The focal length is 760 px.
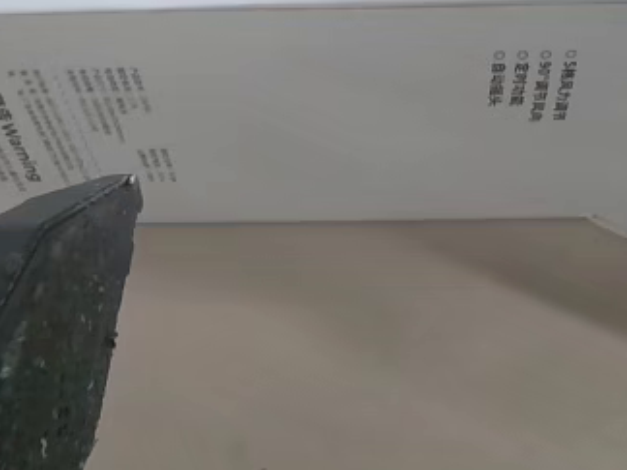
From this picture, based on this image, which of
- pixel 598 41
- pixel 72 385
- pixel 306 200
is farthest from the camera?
pixel 306 200

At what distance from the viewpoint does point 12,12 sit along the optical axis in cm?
17.9

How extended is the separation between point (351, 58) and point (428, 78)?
0.020 metres

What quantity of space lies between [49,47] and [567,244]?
14.9cm

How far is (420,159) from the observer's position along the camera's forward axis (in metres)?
0.207

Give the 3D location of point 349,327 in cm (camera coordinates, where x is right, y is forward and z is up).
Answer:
(1.0, 20.5, -2.4)

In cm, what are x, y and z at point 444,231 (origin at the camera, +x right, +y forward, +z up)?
(3.9, 22.3, 0.2)

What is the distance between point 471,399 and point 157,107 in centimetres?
10.9

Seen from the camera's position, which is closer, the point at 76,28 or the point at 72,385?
the point at 72,385

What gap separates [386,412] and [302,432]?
2.0cm

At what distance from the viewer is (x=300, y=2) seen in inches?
6.79

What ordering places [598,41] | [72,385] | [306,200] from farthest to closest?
1. [306,200]
2. [598,41]
3. [72,385]

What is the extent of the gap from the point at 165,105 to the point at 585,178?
0.117 meters

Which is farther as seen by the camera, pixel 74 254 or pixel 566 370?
pixel 566 370

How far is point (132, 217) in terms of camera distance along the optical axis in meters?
0.097

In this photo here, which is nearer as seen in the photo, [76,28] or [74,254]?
[74,254]

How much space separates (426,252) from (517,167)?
0.117ft

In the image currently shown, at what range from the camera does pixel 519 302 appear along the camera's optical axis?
205 millimetres

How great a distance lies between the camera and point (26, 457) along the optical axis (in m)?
0.069

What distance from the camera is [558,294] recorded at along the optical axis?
20.5cm

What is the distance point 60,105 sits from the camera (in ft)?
0.657

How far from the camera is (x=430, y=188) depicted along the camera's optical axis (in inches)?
8.47

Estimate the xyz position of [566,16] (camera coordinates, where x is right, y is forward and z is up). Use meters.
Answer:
(0.059, 0.168, 0.051)
